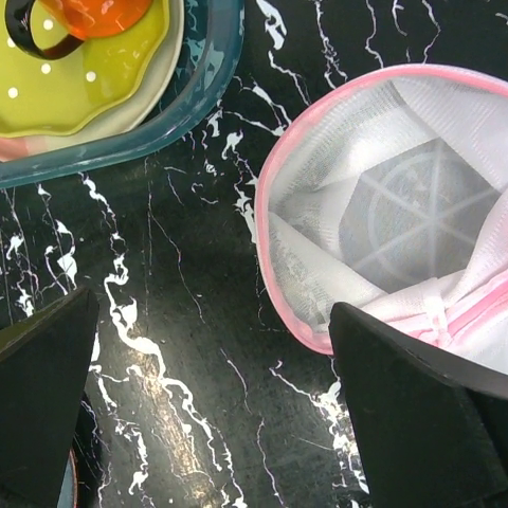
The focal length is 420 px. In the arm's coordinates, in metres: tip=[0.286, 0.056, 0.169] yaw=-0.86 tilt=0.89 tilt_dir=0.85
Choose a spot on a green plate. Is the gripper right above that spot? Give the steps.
Green plate: pixel (17, 94)
Spot straight below the gripper: (249, 285)
Gap right in the image ≈ -0.165 m
Gap up in the image ≈ 0.142 m
Image right, in the arm's axes = (cos(yaw), sin(yaw)) = (cos(-0.86), sin(-0.86)) = (0.652, -0.758)
Image up, in the arm's axes = (-sin(yaw), cos(yaw)) = (0.758, 0.652)
Move = gap right · image right + gap up · image up = -0.165 · (0.652, -0.758) + 0.142 · (0.758, 0.652) = (0.000, 0.218) m
New position = tip + move = (0.286, 0.056) + (0.000, 0.218) = (0.286, 0.274) m
Length of the move = √(0.000² + 0.218²) = 0.218 m
Lined up (within 0.02 m)? 0.218 ≥ 0.02, so no
